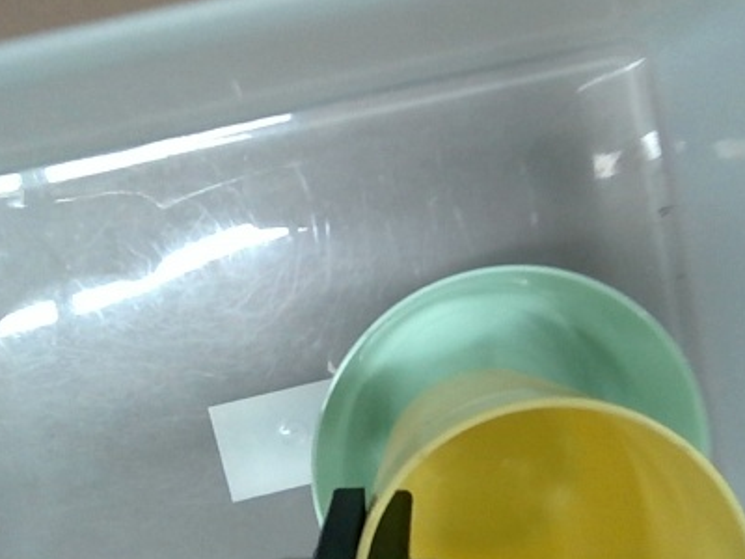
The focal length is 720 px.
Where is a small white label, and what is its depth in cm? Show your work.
Pixel: (265, 433)
Edges: (267, 393), (290, 487)
Apparent span = sqrt((290 - 267)^2 + (487 - 393)^2) = 97 px
Actual span ≈ 3.5 cm
Depth = focal length * actual span / apparent span = 720 * 3.5 / 97 = 26.0 cm
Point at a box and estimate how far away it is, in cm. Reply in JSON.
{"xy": [99, 233], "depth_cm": 24.2}
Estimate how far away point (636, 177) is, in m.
0.26
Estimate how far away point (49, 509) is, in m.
0.25
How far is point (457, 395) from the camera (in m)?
0.17
